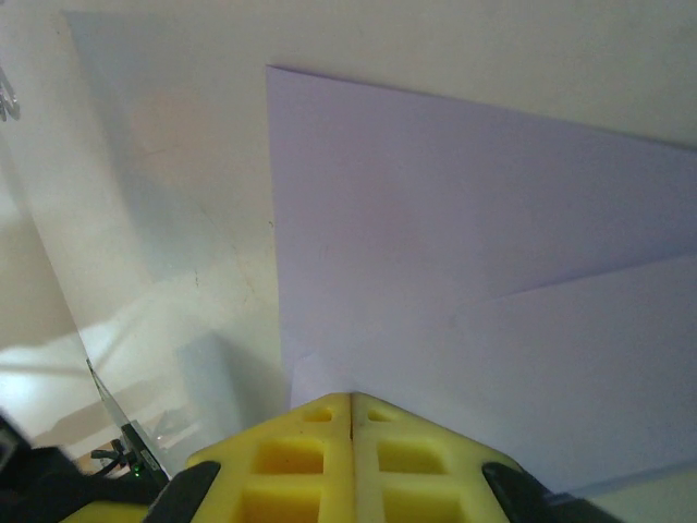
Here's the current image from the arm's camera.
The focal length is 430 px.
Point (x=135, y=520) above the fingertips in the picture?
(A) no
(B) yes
(A) no
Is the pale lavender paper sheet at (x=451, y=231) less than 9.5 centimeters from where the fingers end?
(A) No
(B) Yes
(B) Yes
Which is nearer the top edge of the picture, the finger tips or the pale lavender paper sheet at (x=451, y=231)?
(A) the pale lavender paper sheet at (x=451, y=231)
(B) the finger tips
(A) the pale lavender paper sheet at (x=451, y=231)
